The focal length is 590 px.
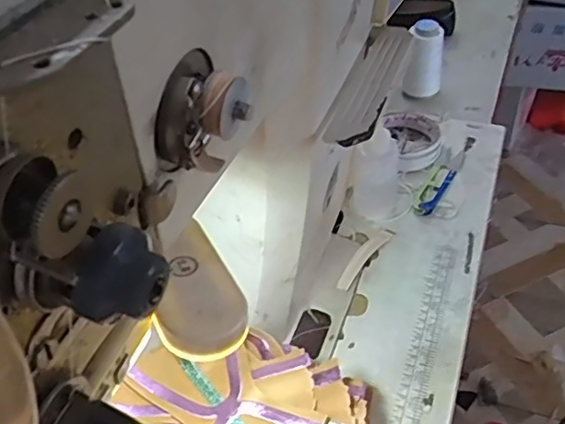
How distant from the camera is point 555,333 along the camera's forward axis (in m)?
1.34

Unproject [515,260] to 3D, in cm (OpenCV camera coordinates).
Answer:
(60.8, 12.6, 154.4)

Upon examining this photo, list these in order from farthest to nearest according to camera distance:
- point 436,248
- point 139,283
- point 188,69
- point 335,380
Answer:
point 436,248
point 335,380
point 188,69
point 139,283

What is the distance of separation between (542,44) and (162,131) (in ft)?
4.92

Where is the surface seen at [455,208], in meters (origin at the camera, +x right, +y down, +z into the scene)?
(0.183, -0.003, 0.626)

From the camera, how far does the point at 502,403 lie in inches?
48.74

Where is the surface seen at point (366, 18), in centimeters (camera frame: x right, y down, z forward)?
(6.1, -14.1, 43.1)

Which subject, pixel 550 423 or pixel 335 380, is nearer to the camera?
pixel 335 380

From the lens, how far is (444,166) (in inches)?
26.35

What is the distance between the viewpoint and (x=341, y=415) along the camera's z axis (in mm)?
412

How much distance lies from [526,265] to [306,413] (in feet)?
3.98

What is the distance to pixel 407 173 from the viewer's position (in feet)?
2.19

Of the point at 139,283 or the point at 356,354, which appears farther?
the point at 356,354

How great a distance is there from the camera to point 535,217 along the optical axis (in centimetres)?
158.1

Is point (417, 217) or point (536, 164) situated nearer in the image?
point (417, 217)

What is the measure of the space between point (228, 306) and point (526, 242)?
1.49 metres

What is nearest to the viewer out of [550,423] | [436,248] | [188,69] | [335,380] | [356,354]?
[188,69]

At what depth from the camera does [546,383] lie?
4.094 feet

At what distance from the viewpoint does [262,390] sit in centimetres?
42.9

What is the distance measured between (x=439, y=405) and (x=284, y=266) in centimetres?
17.0

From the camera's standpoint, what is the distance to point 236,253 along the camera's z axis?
1.434ft

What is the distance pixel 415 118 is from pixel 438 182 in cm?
10.0

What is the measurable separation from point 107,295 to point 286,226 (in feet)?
0.98
